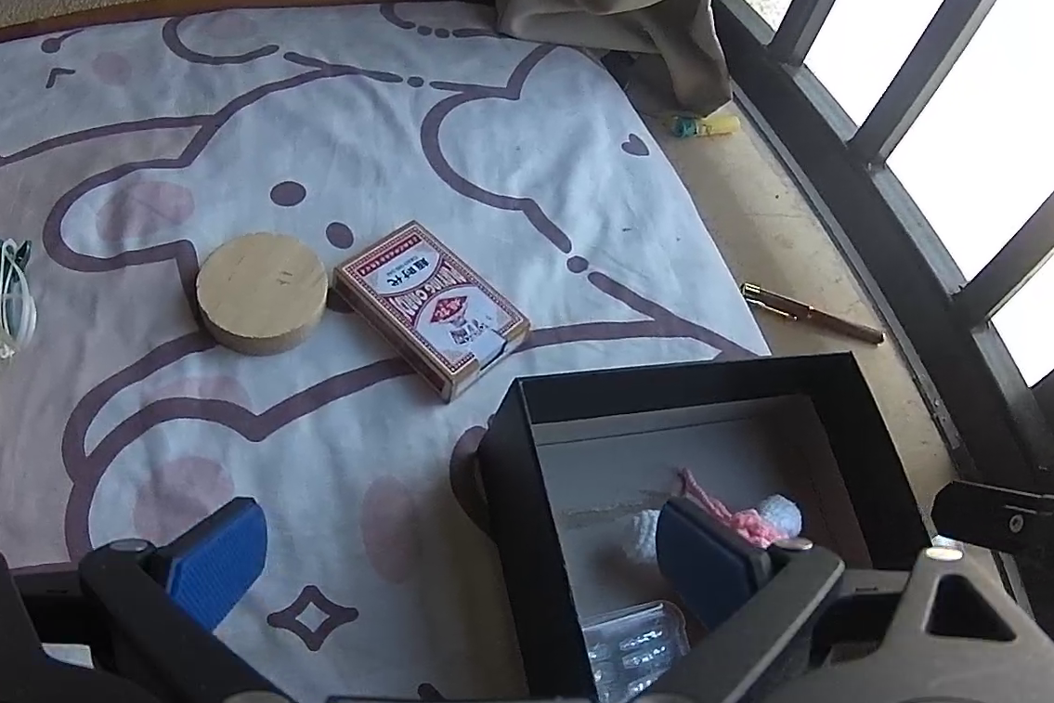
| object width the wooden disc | 0.065 meters |
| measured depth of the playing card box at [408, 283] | 0.347 meters |
